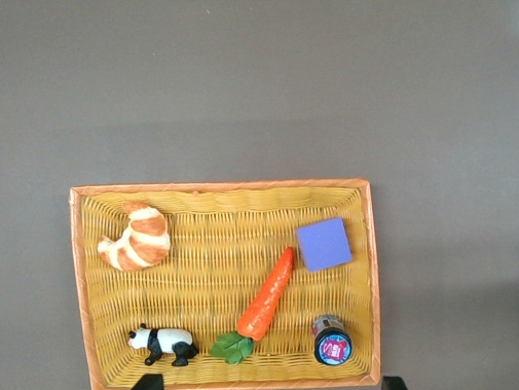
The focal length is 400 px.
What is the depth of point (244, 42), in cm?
56.8
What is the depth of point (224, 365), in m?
0.580
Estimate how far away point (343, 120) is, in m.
0.585
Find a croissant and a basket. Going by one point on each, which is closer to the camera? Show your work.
Croissant: at (142, 247), depth ≈ 52.8 cm
Basket: at (230, 231), depth ≈ 58.2 cm
Compare the depths: 52.8 < 58.2
Closer to the camera: croissant
